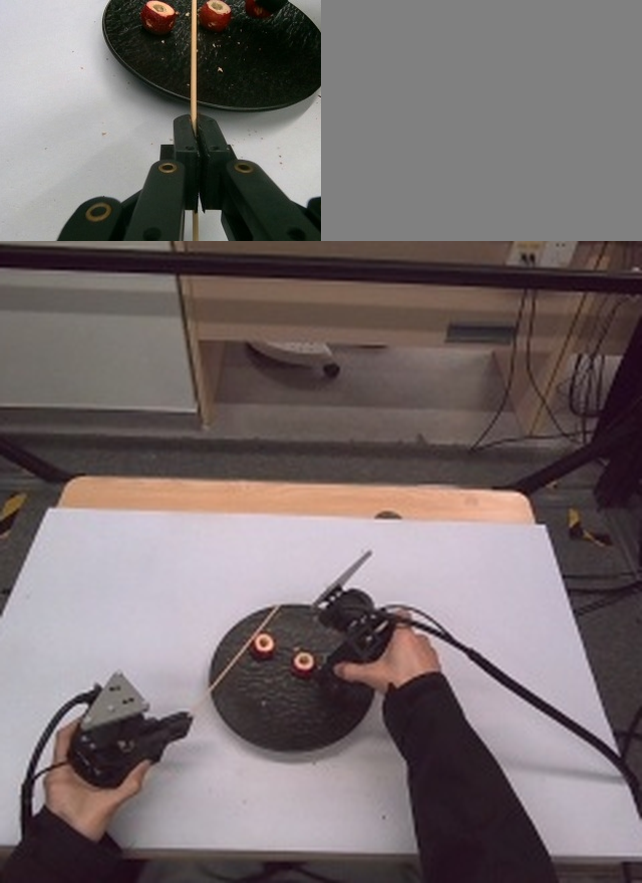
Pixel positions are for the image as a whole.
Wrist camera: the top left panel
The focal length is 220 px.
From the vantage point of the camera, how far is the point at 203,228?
12.0cm

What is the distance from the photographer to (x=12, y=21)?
0.218 metres

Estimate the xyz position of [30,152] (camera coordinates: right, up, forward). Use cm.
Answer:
(-8.3, -2.0, 14.3)

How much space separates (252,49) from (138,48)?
108 mm

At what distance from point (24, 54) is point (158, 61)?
117mm

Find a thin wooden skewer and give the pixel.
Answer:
[194, 60]

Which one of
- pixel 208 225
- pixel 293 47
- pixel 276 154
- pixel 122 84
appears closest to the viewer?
pixel 208 225

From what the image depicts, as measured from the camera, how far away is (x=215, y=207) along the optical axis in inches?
3.11

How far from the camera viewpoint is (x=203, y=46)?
202 mm

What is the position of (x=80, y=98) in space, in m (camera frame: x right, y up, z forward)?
(-0.061, 0.016, 0.169)

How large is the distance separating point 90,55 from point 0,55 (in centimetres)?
7.4

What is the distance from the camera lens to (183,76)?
17.0 centimetres

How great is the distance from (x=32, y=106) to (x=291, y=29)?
0.248m

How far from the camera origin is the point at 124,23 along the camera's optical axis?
7.83 inches

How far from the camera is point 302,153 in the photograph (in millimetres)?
154

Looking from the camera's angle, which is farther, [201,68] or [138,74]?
[201,68]

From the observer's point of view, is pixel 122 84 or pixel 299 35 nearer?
pixel 122 84

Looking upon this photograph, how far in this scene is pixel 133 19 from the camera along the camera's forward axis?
0.680 ft
